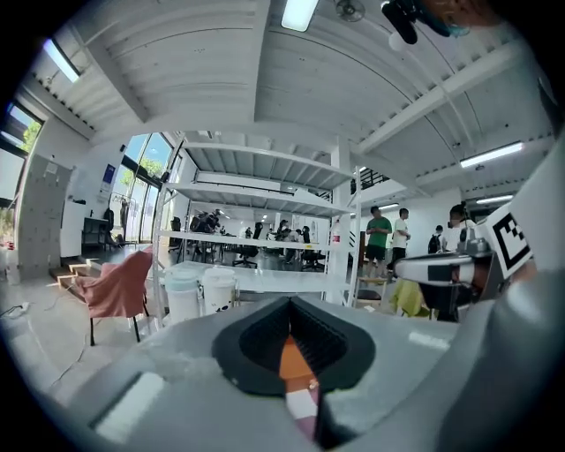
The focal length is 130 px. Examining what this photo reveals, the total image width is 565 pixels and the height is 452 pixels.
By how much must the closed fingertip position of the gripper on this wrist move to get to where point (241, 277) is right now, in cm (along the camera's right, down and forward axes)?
(-44.7, 43.0, 115.3)

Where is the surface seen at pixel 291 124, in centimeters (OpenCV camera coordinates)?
(9.9, -159.6, 170.0)

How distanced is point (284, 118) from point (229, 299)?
7.523 ft

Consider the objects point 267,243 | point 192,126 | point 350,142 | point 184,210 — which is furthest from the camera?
point 184,210

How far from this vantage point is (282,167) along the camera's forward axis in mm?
1381

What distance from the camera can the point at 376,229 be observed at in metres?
2.29

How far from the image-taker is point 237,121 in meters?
1.55

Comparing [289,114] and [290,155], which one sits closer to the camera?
[290,155]

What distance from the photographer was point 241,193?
1.05 metres

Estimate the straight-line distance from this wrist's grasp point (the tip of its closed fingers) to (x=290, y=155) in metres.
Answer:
1.30

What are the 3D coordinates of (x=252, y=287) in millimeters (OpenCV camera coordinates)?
(-270, 485, 1052)

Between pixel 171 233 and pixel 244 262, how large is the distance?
2.16 m

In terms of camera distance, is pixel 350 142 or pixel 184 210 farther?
pixel 184 210

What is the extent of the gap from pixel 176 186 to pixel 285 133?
1.60 meters

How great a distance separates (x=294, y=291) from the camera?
1.06 m

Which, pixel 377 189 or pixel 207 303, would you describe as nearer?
pixel 207 303

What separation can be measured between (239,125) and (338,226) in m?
1.97

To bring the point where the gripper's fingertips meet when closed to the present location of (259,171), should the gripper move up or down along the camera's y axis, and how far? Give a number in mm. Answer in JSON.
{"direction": "up", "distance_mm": 752}

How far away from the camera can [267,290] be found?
103.8cm

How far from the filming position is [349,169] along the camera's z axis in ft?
5.97

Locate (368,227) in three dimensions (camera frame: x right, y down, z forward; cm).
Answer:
(172.3, -5.0, 249.7)

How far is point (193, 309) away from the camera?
0.859ft

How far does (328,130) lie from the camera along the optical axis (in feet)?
5.85

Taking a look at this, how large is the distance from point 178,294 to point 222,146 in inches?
48.65

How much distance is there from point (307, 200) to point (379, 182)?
3.93 meters

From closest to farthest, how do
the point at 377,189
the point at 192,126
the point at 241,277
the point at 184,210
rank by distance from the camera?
the point at 241,277
the point at 192,126
the point at 377,189
the point at 184,210

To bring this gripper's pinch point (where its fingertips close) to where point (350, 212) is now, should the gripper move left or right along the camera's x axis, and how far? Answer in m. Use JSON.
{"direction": "right", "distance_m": 0.684}
